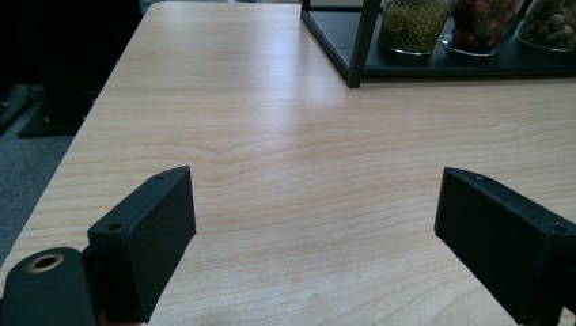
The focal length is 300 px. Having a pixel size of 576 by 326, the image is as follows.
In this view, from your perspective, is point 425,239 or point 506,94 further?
point 506,94

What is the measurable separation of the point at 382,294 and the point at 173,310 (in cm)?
8.7

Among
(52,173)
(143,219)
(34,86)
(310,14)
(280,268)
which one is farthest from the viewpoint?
(34,86)

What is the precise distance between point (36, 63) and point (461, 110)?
1364mm

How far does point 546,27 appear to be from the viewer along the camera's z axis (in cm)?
34.1

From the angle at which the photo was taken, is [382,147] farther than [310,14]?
No

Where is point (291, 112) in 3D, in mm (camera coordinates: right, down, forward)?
(3, -39, 228)

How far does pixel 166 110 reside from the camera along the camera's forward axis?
219mm

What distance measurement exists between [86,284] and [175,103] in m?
0.192

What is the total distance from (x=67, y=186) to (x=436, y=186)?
211 mm

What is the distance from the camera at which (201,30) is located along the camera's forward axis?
34.7 centimetres

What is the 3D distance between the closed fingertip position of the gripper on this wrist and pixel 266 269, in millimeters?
48

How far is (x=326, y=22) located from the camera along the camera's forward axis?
0.359 meters

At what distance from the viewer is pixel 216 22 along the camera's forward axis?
14.52 inches

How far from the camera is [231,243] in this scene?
14.0 centimetres

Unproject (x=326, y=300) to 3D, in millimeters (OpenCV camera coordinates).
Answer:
(16, 58, 123)

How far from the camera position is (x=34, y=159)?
1.041 metres

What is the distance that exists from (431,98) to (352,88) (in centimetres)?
7.0

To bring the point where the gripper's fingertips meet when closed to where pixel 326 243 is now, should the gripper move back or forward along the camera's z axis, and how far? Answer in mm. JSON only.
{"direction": "forward", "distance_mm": 30}

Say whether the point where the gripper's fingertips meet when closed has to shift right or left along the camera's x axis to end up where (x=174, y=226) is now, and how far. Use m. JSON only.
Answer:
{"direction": "left", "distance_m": 0.041}

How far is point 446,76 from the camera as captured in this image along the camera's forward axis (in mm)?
292

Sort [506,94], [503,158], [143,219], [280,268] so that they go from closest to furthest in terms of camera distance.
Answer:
[143,219], [280,268], [503,158], [506,94]

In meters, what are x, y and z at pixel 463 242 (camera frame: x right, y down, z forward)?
(0.051, 0.023, 0.085)

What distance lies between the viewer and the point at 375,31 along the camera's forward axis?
0.345 meters

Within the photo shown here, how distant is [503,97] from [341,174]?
20.0 cm

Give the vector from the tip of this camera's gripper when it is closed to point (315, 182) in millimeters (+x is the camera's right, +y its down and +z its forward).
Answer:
(7, 4, 60)

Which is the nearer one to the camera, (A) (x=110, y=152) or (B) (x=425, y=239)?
(B) (x=425, y=239)
